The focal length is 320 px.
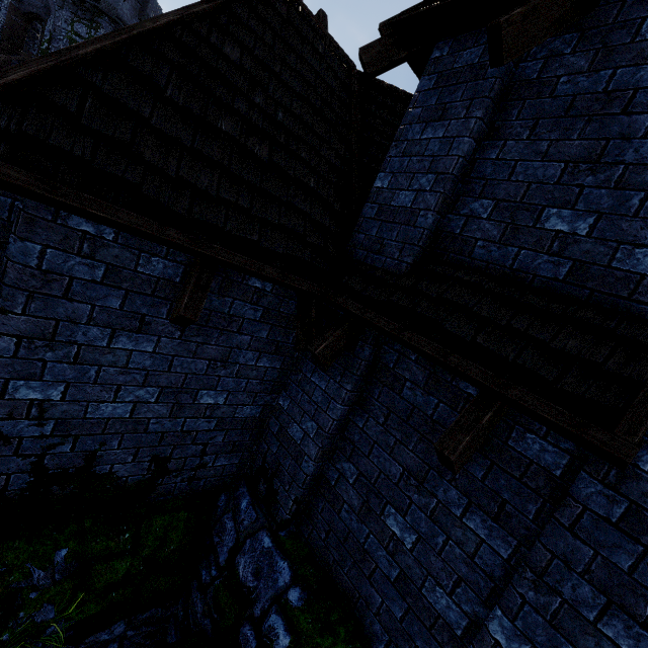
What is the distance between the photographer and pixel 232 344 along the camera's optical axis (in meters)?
3.71

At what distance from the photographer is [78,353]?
281 centimetres

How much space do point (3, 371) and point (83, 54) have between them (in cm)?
237

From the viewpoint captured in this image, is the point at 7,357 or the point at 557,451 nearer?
the point at 557,451

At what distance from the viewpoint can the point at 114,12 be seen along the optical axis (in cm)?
2117

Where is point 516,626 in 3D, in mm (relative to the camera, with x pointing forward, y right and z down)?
(2123, 1264, 1980)

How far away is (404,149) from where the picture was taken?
3588 mm

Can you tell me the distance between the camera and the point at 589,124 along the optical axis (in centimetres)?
258

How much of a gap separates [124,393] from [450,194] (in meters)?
3.76

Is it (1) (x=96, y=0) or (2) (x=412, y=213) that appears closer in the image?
(2) (x=412, y=213)

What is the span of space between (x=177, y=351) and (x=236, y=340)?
64 cm

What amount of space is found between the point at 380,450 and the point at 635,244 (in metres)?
2.65

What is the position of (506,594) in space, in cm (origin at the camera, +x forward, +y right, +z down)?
(221, 125, 185)

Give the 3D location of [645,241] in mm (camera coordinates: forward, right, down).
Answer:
(2209, 2192, -563)

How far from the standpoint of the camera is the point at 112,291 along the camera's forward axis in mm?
2777

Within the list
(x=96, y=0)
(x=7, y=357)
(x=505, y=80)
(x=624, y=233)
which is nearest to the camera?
(x=624, y=233)

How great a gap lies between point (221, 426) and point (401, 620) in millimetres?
2668

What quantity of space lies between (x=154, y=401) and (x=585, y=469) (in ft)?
12.1

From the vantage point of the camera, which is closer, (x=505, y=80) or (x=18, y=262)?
(x=18, y=262)

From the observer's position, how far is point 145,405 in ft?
11.0

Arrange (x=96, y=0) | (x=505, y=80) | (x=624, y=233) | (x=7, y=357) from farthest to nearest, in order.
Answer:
(x=96, y=0) > (x=505, y=80) > (x=7, y=357) > (x=624, y=233)

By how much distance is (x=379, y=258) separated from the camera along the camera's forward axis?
354 centimetres

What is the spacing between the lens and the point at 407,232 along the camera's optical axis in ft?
11.0
